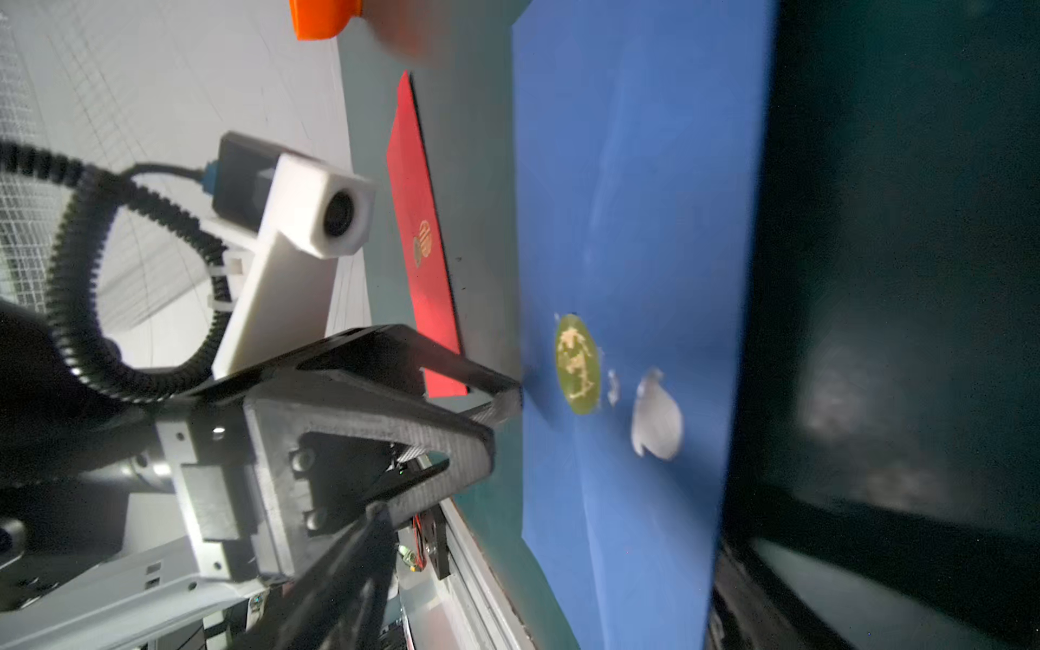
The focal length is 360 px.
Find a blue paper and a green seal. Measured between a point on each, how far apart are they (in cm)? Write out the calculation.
Blue paper: at (641, 82), depth ~ 9.1 cm
Green seal: at (576, 346), depth ~ 13.1 cm
Difference in the image plane ~ 6.5 cm
Depth difference = 13.1 - 9.1 = 4.0 cm
Total distance = sqrt(difference in the image plane**2 + depth difference**2) = sqrt(6.5**2 + 4.0**2) = 7.6 cm
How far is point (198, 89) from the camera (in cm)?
48.9
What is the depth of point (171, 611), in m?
0.32
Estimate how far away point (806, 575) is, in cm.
7.6
